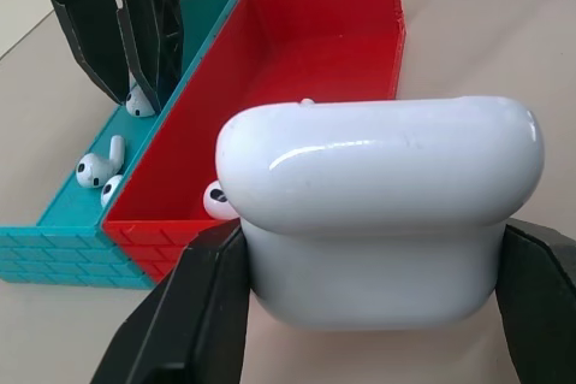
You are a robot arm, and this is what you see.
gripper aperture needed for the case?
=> My estimate is 4.3 cm.
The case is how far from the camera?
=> Close to 7.1 cm.
